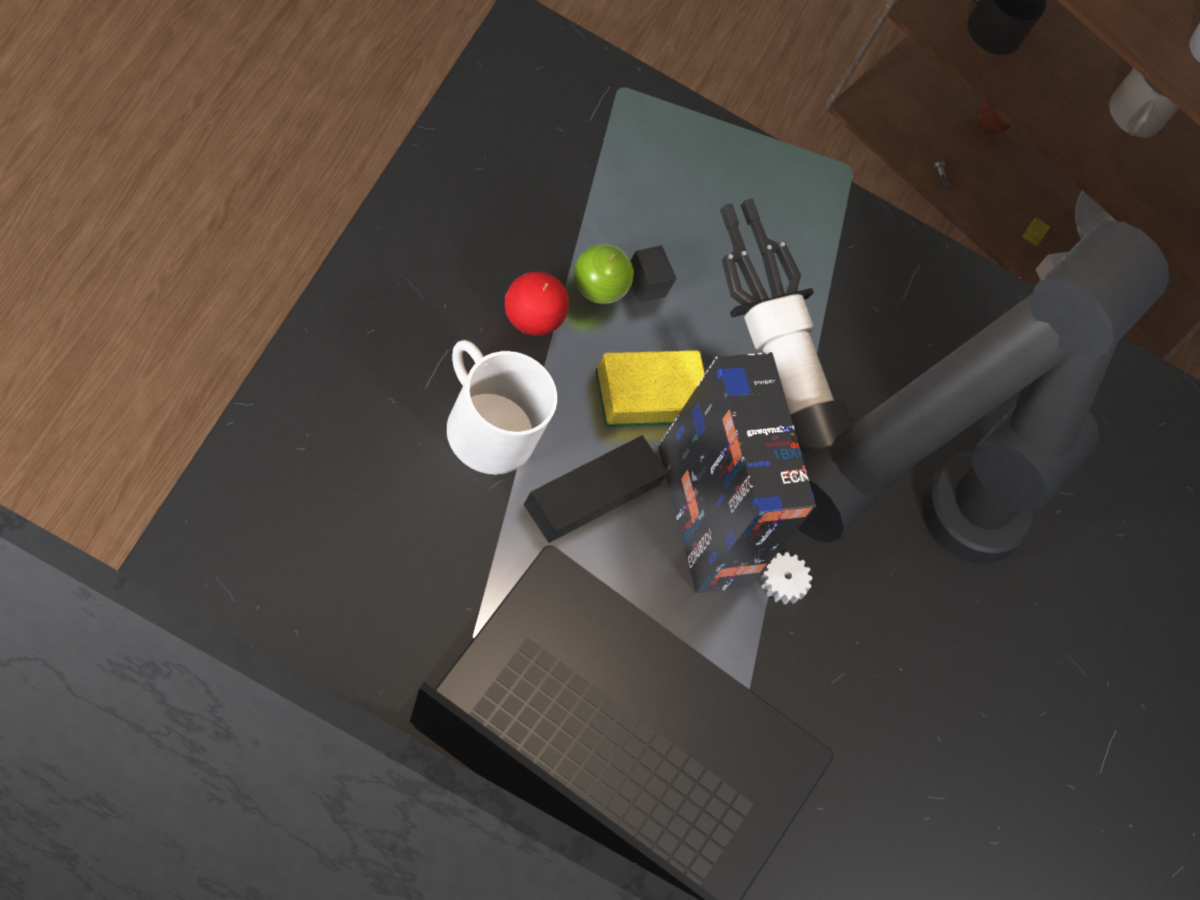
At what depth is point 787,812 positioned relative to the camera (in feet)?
7.623

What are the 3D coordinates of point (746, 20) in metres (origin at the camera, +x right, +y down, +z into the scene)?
(0.233, -0.683, 3.936)

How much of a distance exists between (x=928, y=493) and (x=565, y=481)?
38.4cm

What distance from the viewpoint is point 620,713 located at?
2.323m

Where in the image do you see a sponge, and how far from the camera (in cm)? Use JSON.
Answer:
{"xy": [646, 386], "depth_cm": 245.7}

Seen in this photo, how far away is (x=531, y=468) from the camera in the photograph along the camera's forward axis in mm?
2424

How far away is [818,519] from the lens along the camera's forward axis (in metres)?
2.393

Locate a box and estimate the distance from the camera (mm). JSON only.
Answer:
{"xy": [735, 472], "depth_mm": 2287}

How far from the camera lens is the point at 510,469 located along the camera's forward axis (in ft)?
7.906

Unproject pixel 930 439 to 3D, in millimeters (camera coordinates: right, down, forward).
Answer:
(309, -10, 2315)

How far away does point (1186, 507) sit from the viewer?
2609 millimetres

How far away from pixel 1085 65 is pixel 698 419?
160.1cm

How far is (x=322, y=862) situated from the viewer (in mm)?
1837

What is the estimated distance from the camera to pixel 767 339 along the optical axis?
2424 mm

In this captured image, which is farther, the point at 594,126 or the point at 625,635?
the point at 594,126

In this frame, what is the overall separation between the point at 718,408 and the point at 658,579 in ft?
0.651

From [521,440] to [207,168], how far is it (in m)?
1.364

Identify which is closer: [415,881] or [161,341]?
[415,881]

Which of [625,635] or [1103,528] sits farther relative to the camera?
[1103,528]
